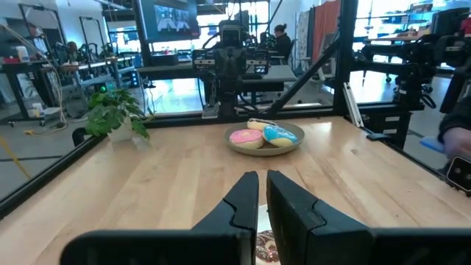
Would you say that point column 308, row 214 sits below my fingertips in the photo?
yes

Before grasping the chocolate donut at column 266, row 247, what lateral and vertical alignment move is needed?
2.4 centimetres to the right, 16.9 centimetres down

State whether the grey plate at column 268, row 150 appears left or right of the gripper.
right

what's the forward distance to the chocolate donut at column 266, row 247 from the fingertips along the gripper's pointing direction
about 12.6 centimetres

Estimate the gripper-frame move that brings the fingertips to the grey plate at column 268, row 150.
5.7 centimetres to the right, 15.2 centimetres down, 37.6 centimetres forward

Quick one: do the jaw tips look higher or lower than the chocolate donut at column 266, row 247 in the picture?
higher

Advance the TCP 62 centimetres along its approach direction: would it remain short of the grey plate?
no

